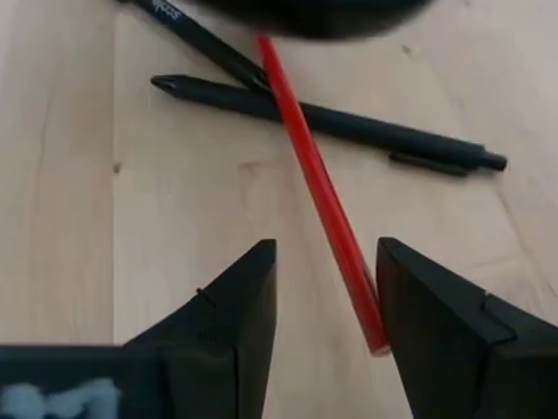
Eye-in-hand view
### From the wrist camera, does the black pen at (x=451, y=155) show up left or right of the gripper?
From what I can see, right.

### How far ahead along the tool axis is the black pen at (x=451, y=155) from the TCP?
About 6.1cm, forward only.

